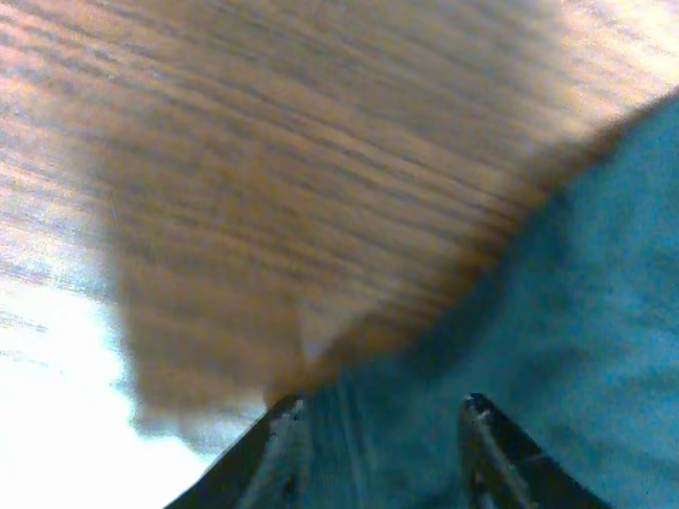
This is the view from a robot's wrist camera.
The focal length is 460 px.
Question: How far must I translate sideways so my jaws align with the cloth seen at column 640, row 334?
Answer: right 7.4 cm

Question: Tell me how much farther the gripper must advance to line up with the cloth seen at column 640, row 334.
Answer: 3.7 cm

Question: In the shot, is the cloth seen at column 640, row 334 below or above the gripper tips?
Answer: above

